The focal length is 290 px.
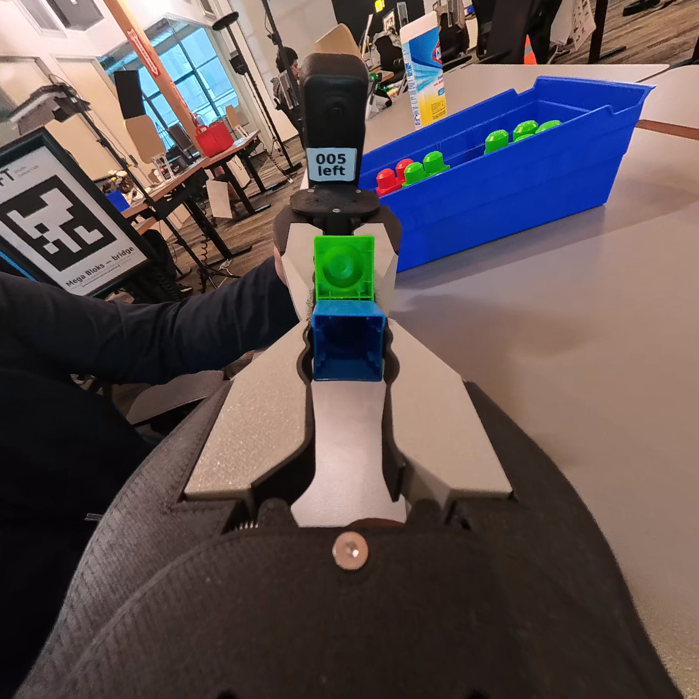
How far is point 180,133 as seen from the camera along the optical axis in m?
4.197

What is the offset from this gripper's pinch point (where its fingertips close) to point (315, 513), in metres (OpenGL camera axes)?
(-0.025, -0.135, -0.063)

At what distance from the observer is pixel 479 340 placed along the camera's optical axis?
267 mm

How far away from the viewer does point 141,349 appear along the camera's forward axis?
1.344ft

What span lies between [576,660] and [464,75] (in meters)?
1.607

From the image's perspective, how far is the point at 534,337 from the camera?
0.813 ft

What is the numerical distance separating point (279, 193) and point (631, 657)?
16.259 feet

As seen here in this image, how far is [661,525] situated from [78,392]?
54.2 cm

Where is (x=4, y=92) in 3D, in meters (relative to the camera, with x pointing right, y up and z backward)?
(-3.688, 2.753, -3.139)

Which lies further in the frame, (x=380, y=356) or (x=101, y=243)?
(x=101, y=243)

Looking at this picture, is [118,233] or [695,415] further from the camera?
[118,233]

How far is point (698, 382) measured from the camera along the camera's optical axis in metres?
0.183

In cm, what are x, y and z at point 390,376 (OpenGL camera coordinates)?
(1.5, -1.0, -10.5)

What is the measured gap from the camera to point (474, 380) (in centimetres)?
24.2

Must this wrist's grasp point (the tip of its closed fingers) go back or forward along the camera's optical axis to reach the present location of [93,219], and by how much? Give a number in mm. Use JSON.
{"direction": "forward", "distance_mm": 525}

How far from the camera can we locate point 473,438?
0.075m

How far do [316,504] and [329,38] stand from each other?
195.4cm

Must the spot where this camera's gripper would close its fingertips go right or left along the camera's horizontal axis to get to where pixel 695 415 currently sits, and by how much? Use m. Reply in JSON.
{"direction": "right", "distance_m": 0.204}

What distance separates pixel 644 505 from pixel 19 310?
56.9 centimetres

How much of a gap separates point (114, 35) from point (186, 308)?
640.0 cm

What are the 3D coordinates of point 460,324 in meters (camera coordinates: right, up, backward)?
(0.109, 0.025, -0.289)

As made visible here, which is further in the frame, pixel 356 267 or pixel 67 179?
pixel 67 179

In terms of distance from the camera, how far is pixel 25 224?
636 mm

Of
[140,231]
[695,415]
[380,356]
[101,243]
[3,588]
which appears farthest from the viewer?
[140,231]

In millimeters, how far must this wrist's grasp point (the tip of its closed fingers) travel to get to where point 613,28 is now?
6270

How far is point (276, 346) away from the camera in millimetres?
110

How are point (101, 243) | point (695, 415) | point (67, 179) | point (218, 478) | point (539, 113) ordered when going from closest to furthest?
1. point (218, 478)
2. point (695, 415)
3. point (539, 113)
4. point (67, 179)
5. point (101, 243)
